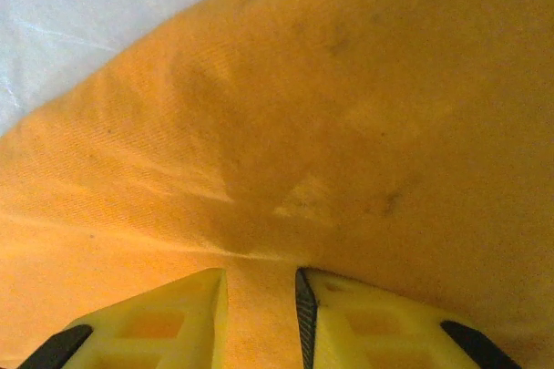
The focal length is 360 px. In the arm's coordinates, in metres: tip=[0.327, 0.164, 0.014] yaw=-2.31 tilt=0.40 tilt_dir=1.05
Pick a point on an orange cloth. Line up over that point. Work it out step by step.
Orange cloth: at (342, 116)
Spot straight below the gripper: (269, 275)
Offset right in the picture ≈ 0.014 m
Offset up in the picture ≈ 0.050 m
Picture right, in the arm's axes = (cos(yaw), sin(yaw)) = (cos(-2.31), sin(-2.31)) = (-0.674, -0.739)
Picture up, in the arm's axes = (-sin(yaw), cos(yaw)) = (0.739, -0.674)
Move = offset right × picture right + offset up × picture up = 0.014 × (-0.674, -0.739) + 0.050 × (0.739, -0.674) = (0.028, -0.044) m
Target = tip + move = (0.327, 0.164) + (0.028, -0.044) = (0.355, 0.120) m
Distance to move = √(0.028² + (-0.044)²) = 0.052 m
Lined up before moving (within 0.02 m)? 0.052 ≥ 0.02, so no
